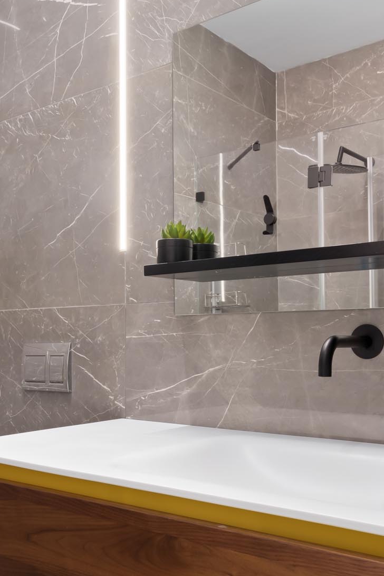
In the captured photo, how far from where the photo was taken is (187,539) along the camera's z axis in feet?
2.73

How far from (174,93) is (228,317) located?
0.57m

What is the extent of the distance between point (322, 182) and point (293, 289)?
0.22 meters

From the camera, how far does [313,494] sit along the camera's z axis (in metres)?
1.14

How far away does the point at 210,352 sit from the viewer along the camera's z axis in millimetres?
1518

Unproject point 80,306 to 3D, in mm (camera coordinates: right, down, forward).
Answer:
(-305, 55, 1829)

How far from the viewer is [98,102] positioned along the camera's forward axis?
182cm

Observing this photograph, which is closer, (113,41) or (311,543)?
(311,543)

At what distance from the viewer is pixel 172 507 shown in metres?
0.88

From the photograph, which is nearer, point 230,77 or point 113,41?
point 230,77

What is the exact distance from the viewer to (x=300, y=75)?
1.36 metres

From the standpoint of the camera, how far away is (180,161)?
159 centimetres

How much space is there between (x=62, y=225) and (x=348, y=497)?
1.15 m

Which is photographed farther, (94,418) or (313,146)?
(94,418)

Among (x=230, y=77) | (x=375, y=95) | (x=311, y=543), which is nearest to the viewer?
(x=311, y=543)

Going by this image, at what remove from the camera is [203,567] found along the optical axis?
0.81m

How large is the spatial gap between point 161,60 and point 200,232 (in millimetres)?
494

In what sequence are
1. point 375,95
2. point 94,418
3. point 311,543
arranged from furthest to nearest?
point 94,418 > point 375,95 > point 311,543

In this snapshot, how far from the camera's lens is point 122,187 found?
1.75 meters

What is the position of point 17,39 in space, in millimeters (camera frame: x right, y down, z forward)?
(-531, -757, 2097)

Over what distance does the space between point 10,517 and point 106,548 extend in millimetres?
250

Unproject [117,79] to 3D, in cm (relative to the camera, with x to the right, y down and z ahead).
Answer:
(-19, -54, 178)

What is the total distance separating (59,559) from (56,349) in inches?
35.5
